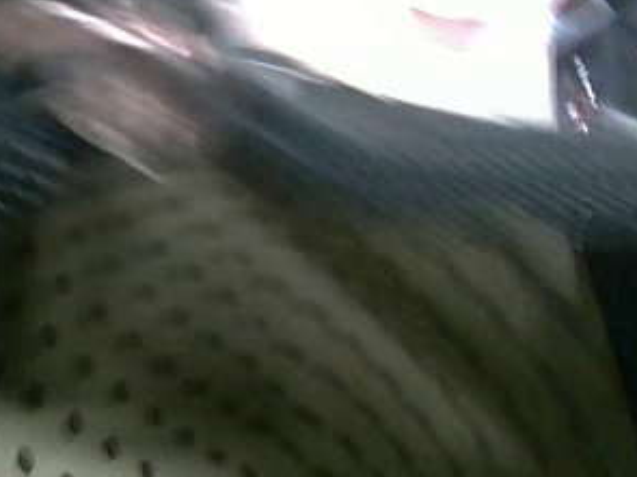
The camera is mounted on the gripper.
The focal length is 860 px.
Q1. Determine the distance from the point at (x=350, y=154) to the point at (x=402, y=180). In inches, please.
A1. 0.2 inches

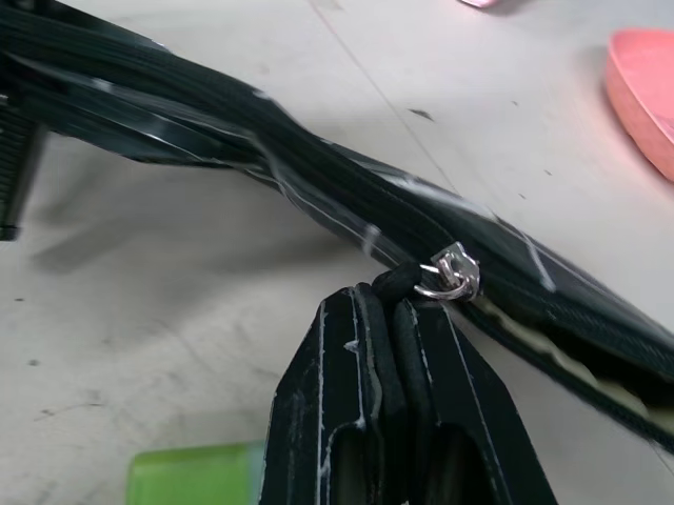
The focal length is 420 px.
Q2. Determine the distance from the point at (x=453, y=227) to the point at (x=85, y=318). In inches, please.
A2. 5.2 inches

